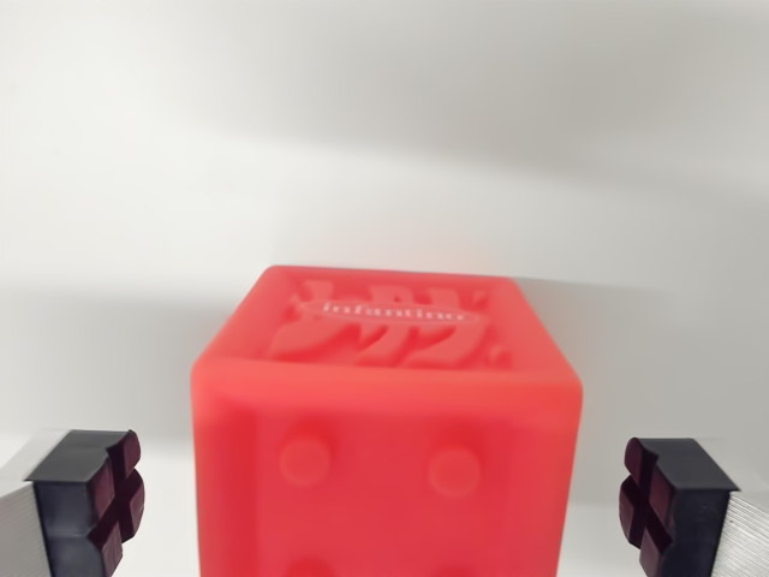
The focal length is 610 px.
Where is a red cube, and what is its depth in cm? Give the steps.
Location: (388, 415)
Opposite edges: (195, 421), (578, 421)
Apparent span = 578 − 195 = 383 px
True span ≈ 5.3 cm
Depth = focal length × true span / apparent span = 610 × 5.3 / 383 = 8.4 cm
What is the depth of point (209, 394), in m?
0.082
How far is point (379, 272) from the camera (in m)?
0.129
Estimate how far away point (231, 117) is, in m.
0.120
